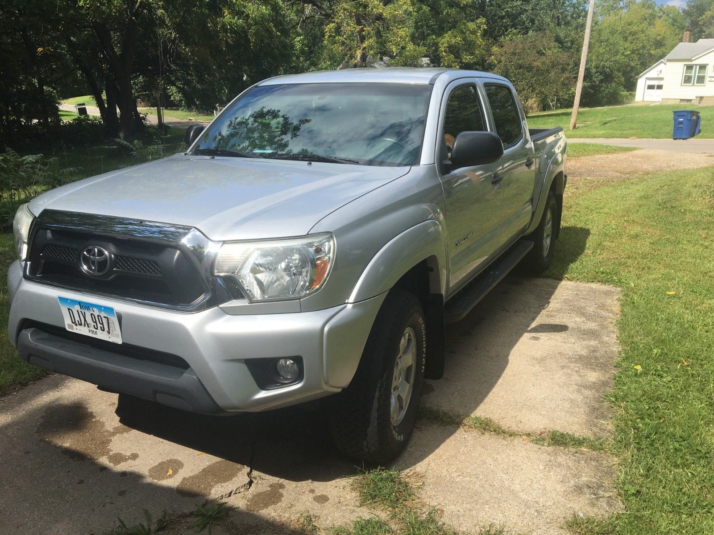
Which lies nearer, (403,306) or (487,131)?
(403,306)

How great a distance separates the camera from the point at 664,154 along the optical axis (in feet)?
54.6

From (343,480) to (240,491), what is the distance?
1.60ft

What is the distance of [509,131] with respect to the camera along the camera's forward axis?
5.05 meters

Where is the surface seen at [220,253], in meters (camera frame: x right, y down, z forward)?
(-0.54, -0.06, 2.46)

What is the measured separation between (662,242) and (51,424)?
6.78m

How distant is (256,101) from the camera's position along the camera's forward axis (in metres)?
4.26

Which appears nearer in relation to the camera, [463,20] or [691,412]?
[691,412]

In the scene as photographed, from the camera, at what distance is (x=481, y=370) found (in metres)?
4.25

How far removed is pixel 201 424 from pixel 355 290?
1.45 metres

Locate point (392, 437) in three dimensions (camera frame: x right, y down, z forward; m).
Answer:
(0.17, 0.83, 3.04)

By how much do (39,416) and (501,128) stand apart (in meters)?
3.75

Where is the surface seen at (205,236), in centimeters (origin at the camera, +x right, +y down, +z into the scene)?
(-60, -12, 248)

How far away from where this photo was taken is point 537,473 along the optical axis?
308 centimetres

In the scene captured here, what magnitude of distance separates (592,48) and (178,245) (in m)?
65.5

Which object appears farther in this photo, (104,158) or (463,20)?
(463,20)

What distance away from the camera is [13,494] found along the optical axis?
2887 millimetres

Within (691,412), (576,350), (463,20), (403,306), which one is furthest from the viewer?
(463,20)

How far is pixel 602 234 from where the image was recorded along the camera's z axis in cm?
798

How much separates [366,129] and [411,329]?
1.27 metres

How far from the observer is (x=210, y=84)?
30.6 metres

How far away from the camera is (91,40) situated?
64.0 feet

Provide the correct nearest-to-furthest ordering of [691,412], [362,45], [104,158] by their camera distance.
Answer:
1. [691,412]
2. [104,158]
3. [362,45]
